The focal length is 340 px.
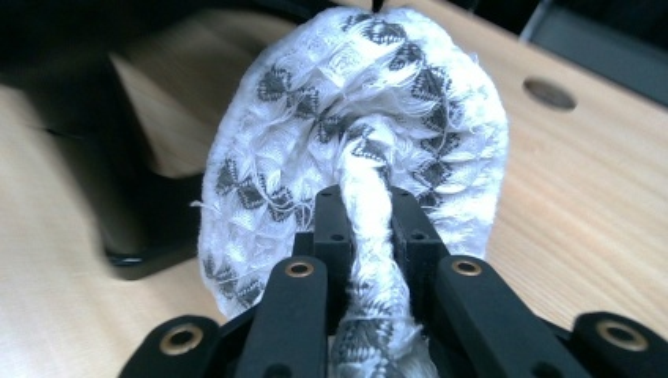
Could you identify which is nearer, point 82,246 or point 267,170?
point 267,170

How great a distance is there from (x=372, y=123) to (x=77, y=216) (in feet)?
0.468

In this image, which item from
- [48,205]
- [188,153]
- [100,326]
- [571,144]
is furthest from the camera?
[571,144]

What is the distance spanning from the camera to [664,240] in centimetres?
21.1

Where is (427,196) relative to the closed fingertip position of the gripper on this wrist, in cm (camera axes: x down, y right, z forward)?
(-0.4, 2.3, 0.2)

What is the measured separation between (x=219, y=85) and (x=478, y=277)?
8.73 inches

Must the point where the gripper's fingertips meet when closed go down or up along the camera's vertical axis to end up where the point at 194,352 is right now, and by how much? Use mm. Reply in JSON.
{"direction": "down", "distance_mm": 19}

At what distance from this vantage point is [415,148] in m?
0.117

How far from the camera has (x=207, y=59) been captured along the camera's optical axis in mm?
258

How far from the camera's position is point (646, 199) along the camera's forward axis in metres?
0.234

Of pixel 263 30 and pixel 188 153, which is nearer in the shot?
pixel 188 153

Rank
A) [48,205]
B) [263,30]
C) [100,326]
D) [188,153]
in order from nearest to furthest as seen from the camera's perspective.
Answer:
1. [100,326]
2. [48,205]
3. [188,153]
4. [263,30]

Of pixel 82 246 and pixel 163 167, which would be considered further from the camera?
pixel 163 167

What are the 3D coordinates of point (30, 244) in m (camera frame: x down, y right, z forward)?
(0.024, -0.129, 0.145)

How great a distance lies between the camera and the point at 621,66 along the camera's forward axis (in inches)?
50.67

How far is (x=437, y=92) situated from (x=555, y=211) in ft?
0.503

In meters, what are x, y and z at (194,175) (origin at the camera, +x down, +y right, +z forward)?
(-0.007, -0.072, 0.177)

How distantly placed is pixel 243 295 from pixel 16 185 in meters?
0.143

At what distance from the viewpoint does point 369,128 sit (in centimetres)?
11.2

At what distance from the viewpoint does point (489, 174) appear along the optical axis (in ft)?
0.370

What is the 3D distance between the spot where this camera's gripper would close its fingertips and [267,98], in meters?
0.049

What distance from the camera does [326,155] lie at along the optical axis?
11.6 centimetres

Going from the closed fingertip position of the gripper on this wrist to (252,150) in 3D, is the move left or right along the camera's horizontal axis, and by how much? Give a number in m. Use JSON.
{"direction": "left", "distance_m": 0.036}

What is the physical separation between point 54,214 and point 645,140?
41.2 centimetres

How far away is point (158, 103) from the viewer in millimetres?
217

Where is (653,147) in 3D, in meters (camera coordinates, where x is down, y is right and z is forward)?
(-0.034, 0.263, 0.280)

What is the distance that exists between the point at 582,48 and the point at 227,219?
167.9cm
